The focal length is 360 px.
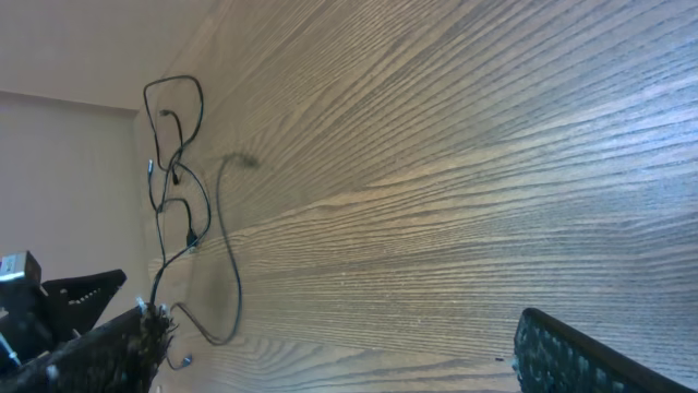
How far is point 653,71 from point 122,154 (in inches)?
40.77

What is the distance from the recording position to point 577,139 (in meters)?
0.229

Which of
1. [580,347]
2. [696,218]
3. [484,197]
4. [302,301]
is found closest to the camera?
[580,347]

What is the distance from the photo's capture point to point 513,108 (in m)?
0.257

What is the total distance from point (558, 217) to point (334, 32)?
0.290m

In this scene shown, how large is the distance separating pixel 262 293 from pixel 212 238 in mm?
168

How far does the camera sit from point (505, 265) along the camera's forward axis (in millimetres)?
264

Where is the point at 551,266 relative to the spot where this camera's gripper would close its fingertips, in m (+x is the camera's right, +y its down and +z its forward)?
(0.141, 0.015, 0.147)

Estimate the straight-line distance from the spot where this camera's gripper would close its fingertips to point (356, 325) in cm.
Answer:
29.8

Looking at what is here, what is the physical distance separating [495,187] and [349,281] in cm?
18.5

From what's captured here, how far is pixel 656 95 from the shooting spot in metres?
0.201

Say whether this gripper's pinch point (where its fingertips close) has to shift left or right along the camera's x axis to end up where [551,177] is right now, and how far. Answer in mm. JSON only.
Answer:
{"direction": "right", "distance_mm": 141}

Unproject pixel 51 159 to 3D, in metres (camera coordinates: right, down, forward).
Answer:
(-0.682, -0.081, 0.812)

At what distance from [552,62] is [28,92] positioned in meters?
0.969

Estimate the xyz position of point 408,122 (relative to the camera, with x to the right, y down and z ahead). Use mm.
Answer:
(57, -65, 321)

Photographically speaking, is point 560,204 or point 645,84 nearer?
point 645,84

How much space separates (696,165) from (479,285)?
15.0 cm

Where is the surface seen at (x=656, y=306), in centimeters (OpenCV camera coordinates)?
(18.0, 6.5, 20.4)

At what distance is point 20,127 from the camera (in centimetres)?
78.3

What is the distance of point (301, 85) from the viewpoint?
429 millimetres

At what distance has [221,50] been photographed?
570 millimetres

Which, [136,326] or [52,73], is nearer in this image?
[136,326]

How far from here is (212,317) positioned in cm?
62.4

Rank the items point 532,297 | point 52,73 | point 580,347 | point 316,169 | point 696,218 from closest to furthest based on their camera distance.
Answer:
point 580,347, point 696,218, point 532,297, point 316,169, point 52,73

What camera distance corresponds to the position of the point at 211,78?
0.599 meters

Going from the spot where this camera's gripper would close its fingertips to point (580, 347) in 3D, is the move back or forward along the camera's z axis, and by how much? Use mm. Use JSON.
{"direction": "back", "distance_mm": 24}

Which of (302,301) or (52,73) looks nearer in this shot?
(302,301)
